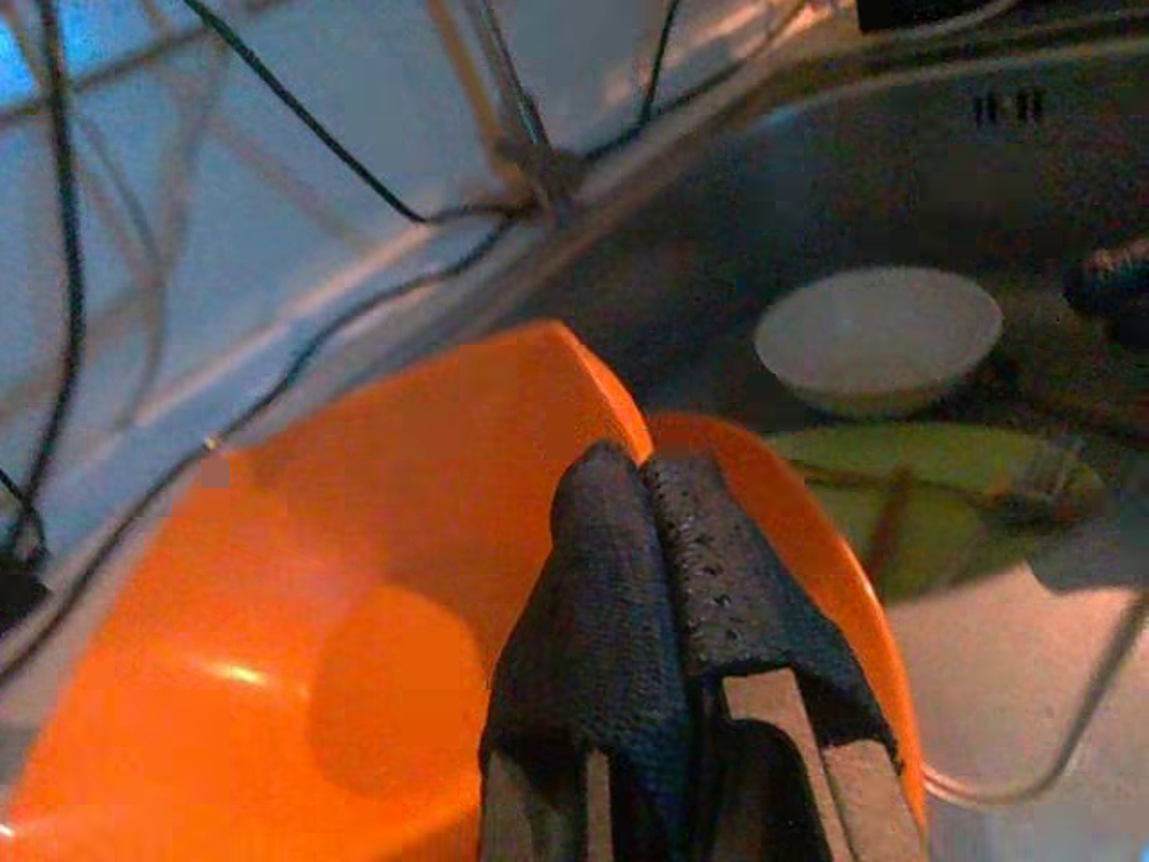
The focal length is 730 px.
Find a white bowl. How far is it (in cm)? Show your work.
Pixel: (880, 343)
Edge pixels: (753, 346), (1000, 336)
Size in pixels = sqrt((1000 - 753)^2 + (346 - 336)^2) = 247 px
Physical size ≈ 16.1 cm
Distance from the camera = focal length * physical size / size in pixels = 730 * 16.1 / 247 = 47.6 cm
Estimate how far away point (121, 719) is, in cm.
22.5
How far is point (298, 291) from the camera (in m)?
0.480
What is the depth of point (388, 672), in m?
0.247
